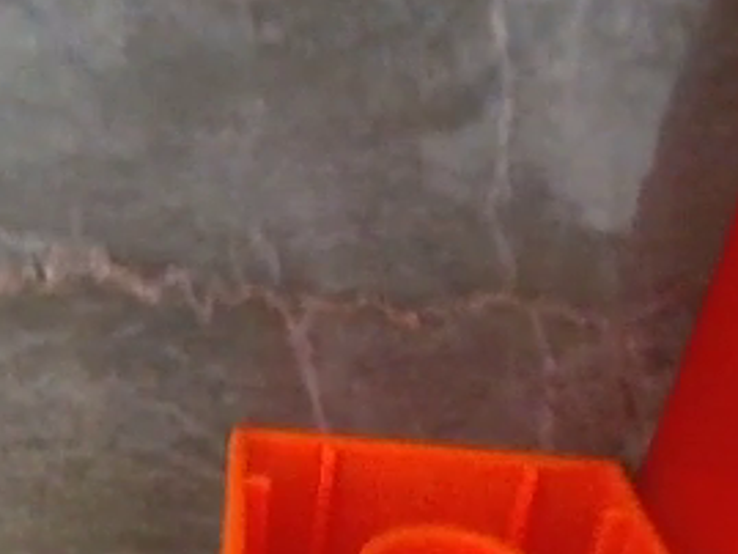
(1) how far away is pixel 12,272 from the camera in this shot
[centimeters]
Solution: About 7.8 cm
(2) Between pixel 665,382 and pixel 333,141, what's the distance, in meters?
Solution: About 0.032 m
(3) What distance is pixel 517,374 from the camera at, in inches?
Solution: About 3.3 in
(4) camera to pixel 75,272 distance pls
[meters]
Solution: About 0.079 m
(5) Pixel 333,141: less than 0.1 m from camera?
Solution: Yep
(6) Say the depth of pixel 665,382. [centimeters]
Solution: About 8.5 cm
